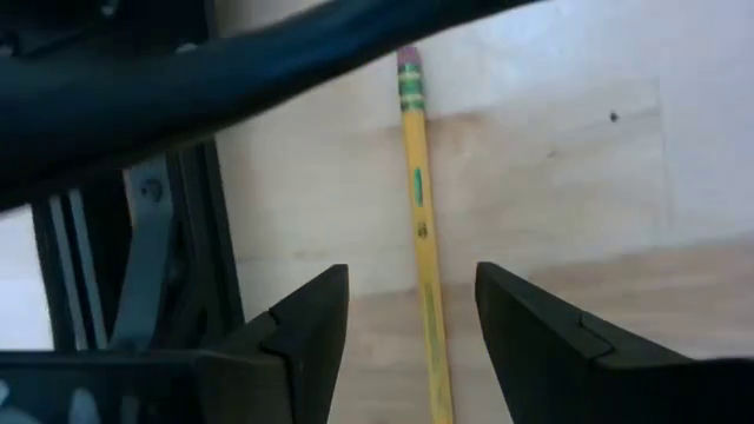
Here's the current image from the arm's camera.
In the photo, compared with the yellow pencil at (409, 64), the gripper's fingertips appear lower.
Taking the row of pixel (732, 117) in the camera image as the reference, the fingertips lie below it.
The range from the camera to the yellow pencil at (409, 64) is 4.9 in.
